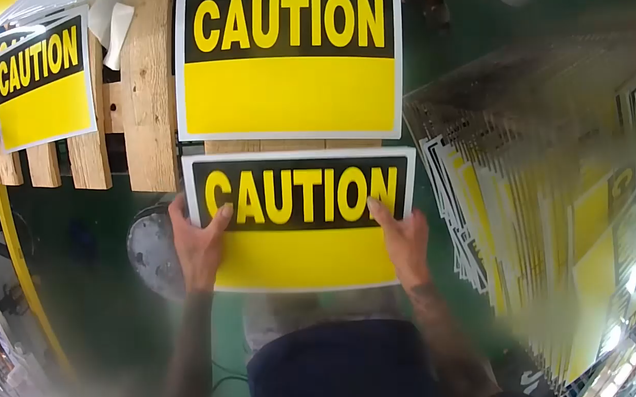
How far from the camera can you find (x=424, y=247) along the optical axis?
0.47 meters

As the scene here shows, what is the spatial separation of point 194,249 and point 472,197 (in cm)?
70.0

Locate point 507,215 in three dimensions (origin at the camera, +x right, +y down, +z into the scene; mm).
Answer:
(438, 49, 634)

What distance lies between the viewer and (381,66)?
436 millimetres

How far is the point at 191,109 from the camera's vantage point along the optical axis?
17.69 inches

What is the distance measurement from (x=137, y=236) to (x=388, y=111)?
67.7cm

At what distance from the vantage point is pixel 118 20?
0.41 metres

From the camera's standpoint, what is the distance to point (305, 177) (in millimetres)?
462

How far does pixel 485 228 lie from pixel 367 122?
564mm

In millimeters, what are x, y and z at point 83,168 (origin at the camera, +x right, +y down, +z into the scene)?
(-468, -48, 503)

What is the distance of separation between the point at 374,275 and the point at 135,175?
47.4cm

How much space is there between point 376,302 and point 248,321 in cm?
26.9

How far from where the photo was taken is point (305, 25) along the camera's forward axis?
41.3cm

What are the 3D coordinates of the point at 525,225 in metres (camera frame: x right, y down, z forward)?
(0.442, 0.068, 0.569)

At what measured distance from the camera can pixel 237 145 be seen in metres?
0.50

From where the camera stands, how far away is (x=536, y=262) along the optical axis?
57.7 cm

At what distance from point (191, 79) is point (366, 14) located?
11.25 inches

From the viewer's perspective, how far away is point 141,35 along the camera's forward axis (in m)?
0.43
